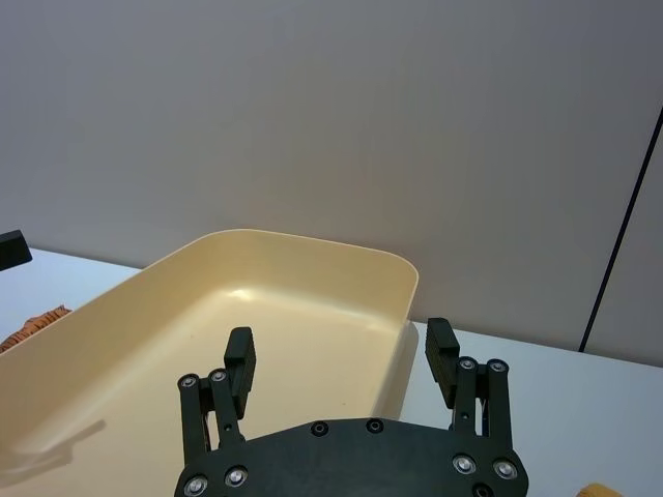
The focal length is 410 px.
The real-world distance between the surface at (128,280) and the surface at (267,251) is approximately fifteen centimetres.
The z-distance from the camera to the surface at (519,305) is forty-one centimetres.
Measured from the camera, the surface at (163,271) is forty centimetres away.
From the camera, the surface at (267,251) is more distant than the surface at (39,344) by seventeen centimetres.
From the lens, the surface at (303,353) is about thirty-nine centimetres away.
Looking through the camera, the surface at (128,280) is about thirty-six centimetres away.
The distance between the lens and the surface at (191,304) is forty-four centimetres.
